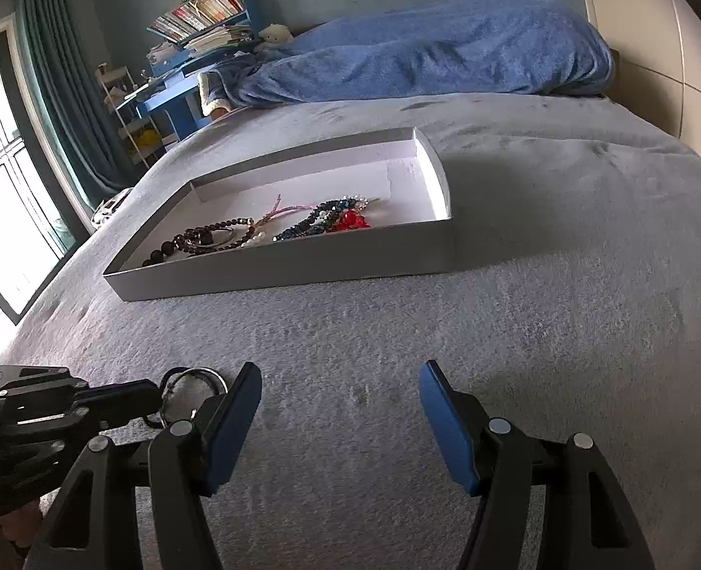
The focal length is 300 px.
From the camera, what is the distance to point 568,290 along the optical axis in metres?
0.14

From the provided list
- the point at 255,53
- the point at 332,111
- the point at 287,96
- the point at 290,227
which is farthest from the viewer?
the point at 255,53

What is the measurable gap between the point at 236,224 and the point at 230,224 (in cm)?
1.6

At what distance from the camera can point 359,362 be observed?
0.474 ft

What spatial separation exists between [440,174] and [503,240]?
0.208 feet

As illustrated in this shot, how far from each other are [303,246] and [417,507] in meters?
0.14

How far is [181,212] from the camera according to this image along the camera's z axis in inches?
12.86

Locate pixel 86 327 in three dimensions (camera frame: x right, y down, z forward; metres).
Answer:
(-0.271, 0.042, 0.222)

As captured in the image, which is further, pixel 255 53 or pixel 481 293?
pixel 255 53

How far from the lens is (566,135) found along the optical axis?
1.096 ft

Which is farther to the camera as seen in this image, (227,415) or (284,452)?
(284,452)

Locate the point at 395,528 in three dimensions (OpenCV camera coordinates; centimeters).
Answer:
(1.7, 8.8, 8.4)

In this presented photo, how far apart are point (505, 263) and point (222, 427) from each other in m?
0.17

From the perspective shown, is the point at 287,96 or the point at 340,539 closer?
the point at 340,539

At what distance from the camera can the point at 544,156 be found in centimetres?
28.2

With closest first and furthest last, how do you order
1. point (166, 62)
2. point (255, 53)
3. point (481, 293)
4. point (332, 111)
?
1. point (481, 293)
2. point (332, 111)
3. point (255, 53)
4. point (166, 62)

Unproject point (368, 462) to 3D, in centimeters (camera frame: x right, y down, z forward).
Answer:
(0.8, 7.1, 10.7)

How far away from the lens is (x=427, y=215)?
0.22 m

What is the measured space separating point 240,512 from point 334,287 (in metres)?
0.14

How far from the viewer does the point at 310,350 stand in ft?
0.51

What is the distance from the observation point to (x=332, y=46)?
87.6cm

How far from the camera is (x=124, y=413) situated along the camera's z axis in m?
0.12

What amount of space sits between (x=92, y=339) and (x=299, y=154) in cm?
29.2
